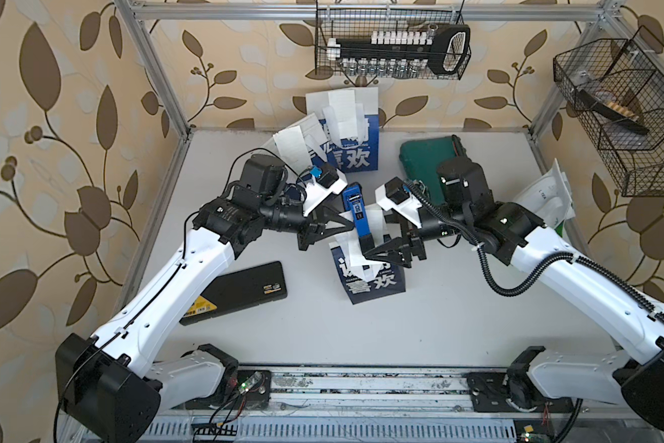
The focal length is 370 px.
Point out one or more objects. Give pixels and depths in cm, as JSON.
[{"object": "large blue white tote bag", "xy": [351, 155], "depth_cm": 106.4}, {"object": "black socket tool set", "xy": [446, 49], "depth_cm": 85.5}, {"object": "dark brush in basket", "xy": [619, 112], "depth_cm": 76.5}]
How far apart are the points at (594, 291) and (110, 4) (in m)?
1.115
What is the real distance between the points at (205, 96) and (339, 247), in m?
0.716
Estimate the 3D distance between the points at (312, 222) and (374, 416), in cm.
43.7
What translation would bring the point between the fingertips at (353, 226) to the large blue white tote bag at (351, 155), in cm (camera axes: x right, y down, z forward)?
1.1, -14.1, 38.4
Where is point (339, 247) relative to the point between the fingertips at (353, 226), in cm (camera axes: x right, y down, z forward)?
-2.7, 5.1, 5.0
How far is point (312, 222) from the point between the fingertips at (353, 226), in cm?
10.7
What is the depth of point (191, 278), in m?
0.467
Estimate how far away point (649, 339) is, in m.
0.409
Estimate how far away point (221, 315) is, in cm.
85.7
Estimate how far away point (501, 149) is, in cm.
118.3
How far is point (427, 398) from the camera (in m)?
0.747
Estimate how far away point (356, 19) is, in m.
0.939
